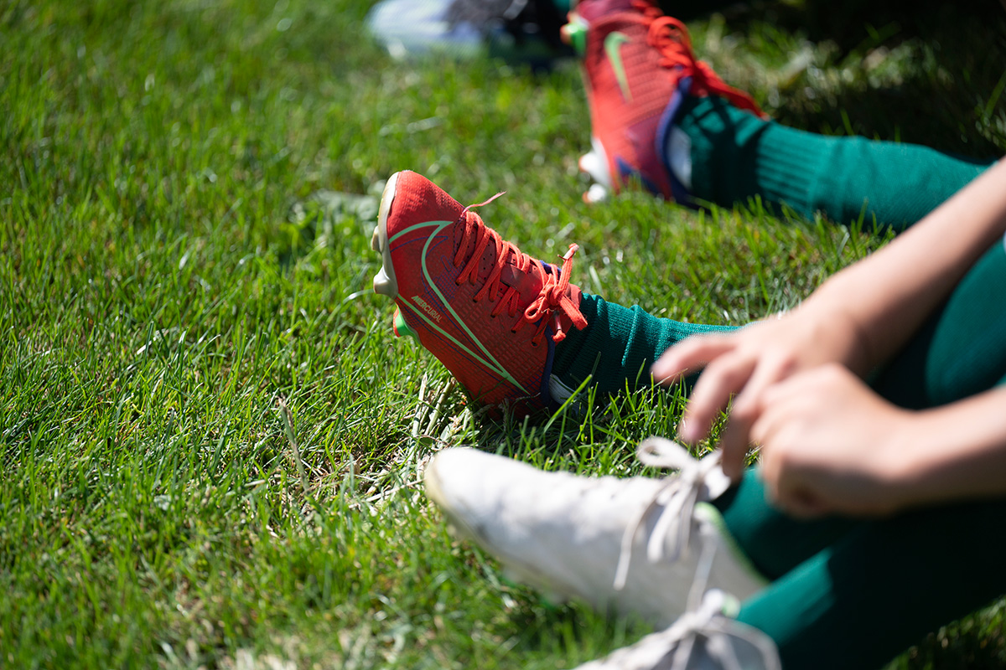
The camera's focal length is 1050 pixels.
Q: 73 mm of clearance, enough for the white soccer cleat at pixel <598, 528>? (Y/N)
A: N.
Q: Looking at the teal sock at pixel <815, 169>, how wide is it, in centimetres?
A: roughly 7.8 cm
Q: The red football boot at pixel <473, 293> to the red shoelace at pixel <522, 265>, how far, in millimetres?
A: That's roughly 49 mm.
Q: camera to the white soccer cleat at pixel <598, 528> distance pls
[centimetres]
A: Estimated at 64.8 cm.
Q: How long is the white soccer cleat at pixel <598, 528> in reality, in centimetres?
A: I'd say 21.4 cm.
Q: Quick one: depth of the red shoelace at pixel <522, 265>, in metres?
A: Depth: 0.796 m.
